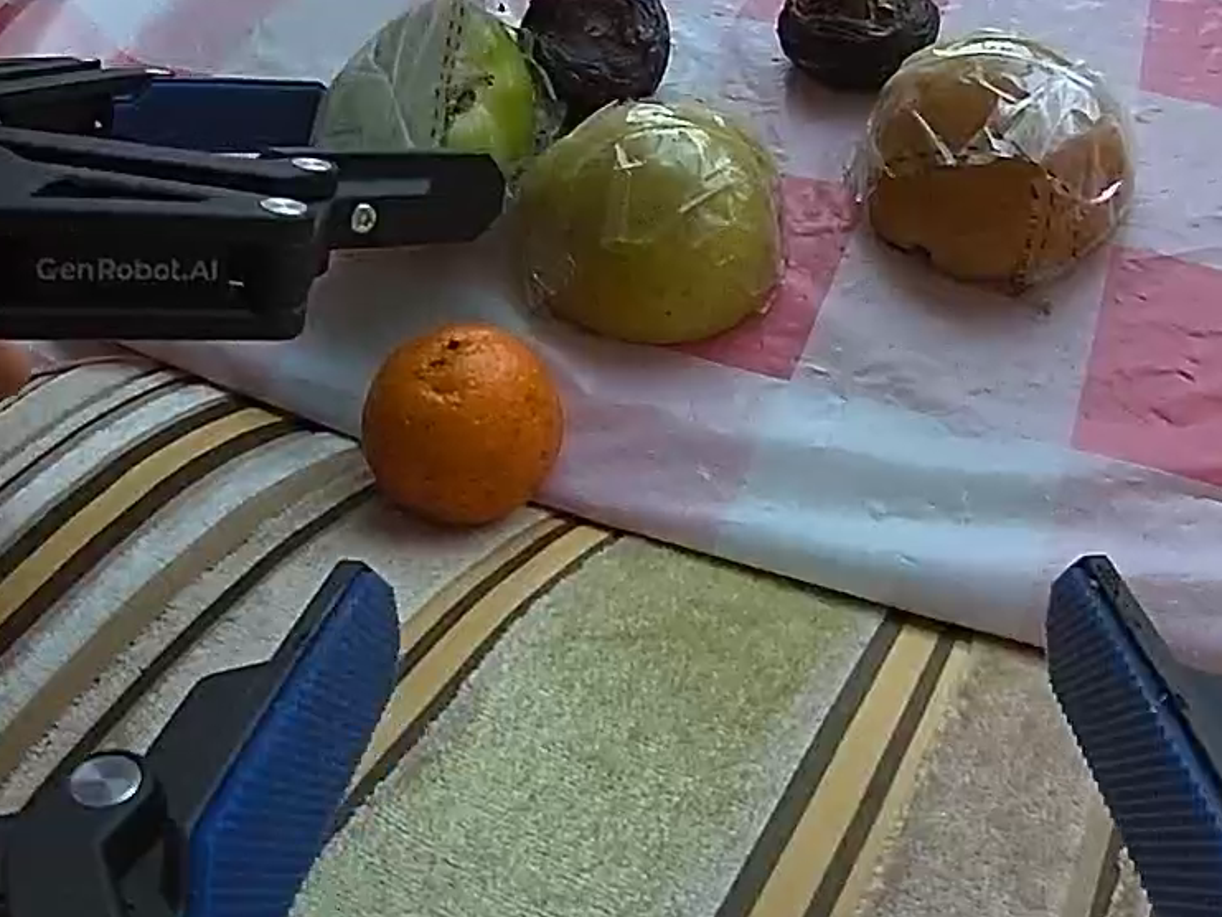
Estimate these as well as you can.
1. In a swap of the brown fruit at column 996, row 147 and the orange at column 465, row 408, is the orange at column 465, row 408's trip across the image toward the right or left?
right
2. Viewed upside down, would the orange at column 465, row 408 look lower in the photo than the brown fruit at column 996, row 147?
no
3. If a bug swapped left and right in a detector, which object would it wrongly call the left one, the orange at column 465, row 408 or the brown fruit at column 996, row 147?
the brown fruit
